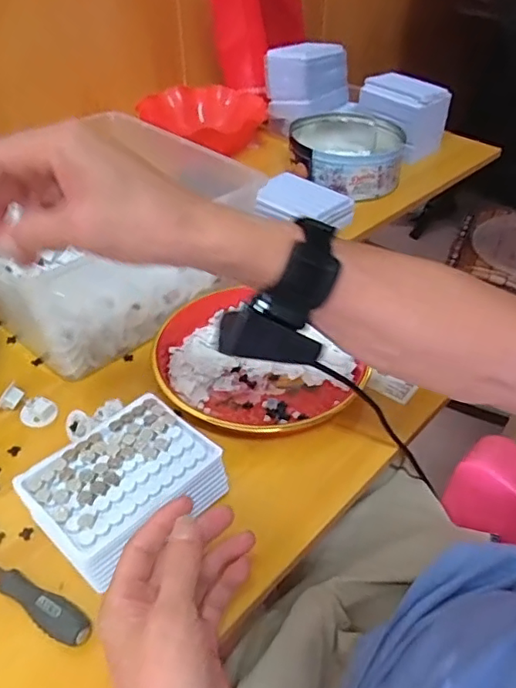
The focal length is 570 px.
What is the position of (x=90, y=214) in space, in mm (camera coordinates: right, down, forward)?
(-91, -70, 317)

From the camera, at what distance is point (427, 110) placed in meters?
0.965

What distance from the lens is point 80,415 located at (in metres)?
0.520

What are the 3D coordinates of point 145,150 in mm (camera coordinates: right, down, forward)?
(-137, -236, 713)

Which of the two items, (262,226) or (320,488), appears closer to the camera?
(262,226)

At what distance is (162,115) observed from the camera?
1.038 meters

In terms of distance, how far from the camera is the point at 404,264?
37.2 cm

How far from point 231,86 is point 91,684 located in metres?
1.042

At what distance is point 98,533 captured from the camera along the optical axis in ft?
1.310

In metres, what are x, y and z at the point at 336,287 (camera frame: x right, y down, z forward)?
(0.051, -0.036, 0.361)

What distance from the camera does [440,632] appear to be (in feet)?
1.190

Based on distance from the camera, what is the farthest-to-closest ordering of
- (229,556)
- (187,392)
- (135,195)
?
(187,392) → (229,556) → (135,195)

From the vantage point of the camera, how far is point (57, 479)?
16.94 inches

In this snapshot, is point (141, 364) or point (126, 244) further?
point (141, 364)

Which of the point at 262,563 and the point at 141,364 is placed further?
the point at 141,364

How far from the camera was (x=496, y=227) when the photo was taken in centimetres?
108.7

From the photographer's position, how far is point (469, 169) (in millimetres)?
1082

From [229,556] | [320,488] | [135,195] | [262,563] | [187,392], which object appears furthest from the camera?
[187,392]

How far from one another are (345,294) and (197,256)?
97 mm

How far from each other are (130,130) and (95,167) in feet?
1.442

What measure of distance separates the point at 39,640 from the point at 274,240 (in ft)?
1.037

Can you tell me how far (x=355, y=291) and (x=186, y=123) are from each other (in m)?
0.831

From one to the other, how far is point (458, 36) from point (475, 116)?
0.941 feet
